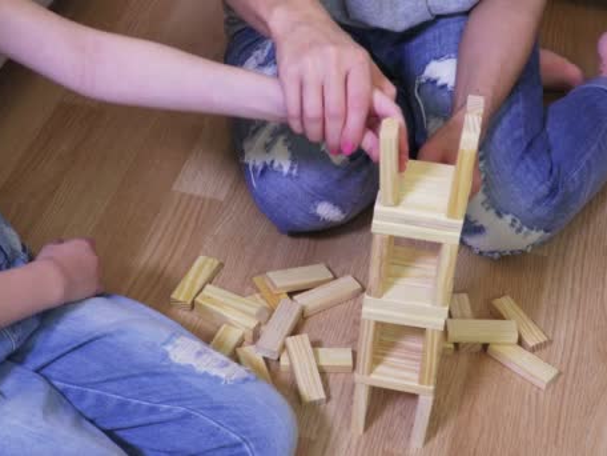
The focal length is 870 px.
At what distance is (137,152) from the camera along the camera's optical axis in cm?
130

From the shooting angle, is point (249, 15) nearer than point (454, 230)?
No

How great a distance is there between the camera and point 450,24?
1.13 m

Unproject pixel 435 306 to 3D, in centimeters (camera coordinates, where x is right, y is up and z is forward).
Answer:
(12, -7, 80)

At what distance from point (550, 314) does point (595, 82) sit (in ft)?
1.15

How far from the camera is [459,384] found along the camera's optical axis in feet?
3.33

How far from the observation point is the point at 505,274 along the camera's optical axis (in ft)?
3.75

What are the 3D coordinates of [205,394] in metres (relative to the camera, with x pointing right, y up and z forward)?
(-0.10, -0.17, 0.87)

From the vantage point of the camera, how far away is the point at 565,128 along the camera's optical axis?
1.15m

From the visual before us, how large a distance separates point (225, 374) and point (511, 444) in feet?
1.10

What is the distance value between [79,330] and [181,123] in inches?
20.4

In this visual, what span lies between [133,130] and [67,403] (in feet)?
1.82

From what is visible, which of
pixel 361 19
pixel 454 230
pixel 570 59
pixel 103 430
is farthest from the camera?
pixel 570 59

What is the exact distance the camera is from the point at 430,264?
0.84m

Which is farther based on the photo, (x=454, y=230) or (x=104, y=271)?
(x=104, y=271)

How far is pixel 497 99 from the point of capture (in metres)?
1.03

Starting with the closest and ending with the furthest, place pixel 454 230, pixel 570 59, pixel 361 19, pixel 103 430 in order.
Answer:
pixel 454 230, pixel 103 430, pixel 361 19, pixel 570 59

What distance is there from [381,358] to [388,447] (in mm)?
125

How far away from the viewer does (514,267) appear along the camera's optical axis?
115 centimetres

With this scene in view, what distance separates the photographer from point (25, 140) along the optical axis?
1.32 m

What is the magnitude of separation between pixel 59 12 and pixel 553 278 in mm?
962

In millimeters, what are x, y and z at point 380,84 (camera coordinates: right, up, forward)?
(72, 136, 821)
